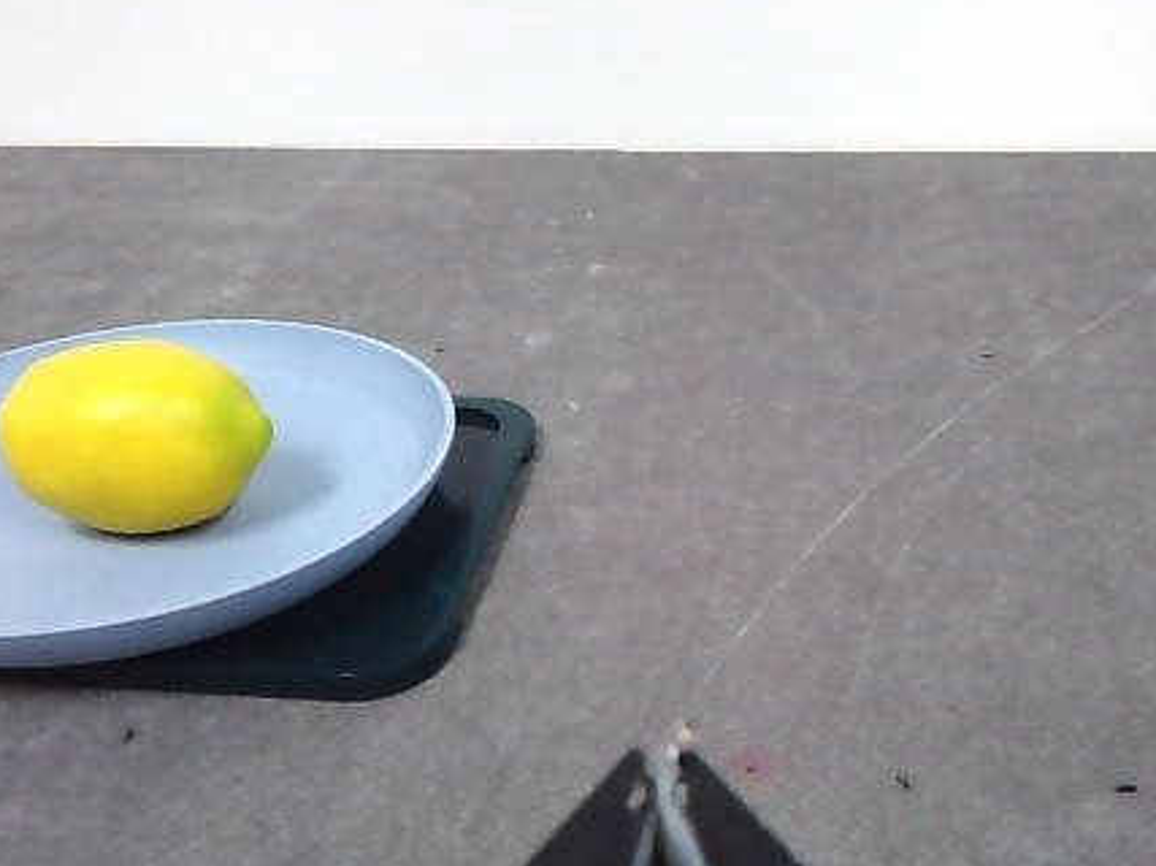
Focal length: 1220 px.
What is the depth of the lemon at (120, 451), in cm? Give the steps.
Physical size ≈ 5.8 cm
Endpoints: (84, 524), (173, 345)
Apparent size = sqrt((173 - 84)^2 + (524 - 345)^2) = 200 px
Distance = focal length * physical size / apparent size = 1220 * 5.8 / 200 = 35.4 cm
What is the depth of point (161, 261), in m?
0.59
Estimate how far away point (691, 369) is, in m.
0.49
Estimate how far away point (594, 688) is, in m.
0.33
